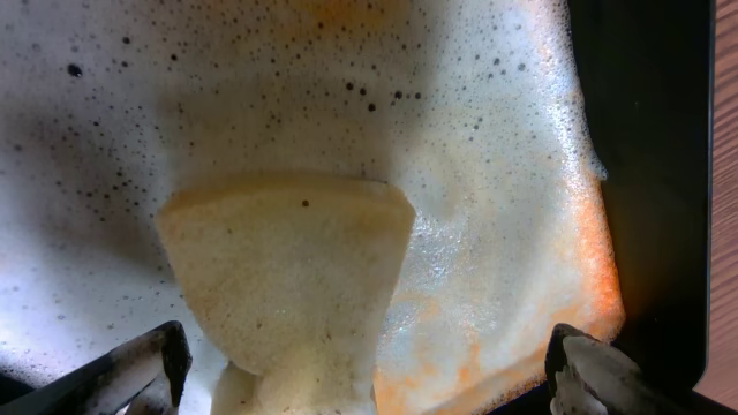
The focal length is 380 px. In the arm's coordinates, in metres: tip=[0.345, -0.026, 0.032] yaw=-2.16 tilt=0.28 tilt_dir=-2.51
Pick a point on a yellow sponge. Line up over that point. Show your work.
Yellow sponge: pixel (288, 277)
Spot straight below the gripper: (363, 339)
Gap right in the picture ≈ -0.017 m
Gap up in the picture ≈ 0.022 m
Picture right, in the arm's axes = (cos(yaw), sin(yaw)) = (cos(-2.16), sin(-2.16)) = (-0.556, -0.831)
Picture up, in the arm's axes = (-sin(yaw), cos(yaw)) = (0.831, -0.556)
Move = gap right × picture right + gap up × picture up = -0.017 × (-0.556, -0.831) + 0.022 × (0.831, -0.556) = (0.028, 0.002) m
New position = tip + move = (0.345, -0.026) + (0.028, 0.002) = (0.373, -0.024) m
Distance to move = √(0.028² + 0.002²) = 0.028 m
Lined up to begin with (within 0.02 m)? 0.028 ≥ 0.02, so no
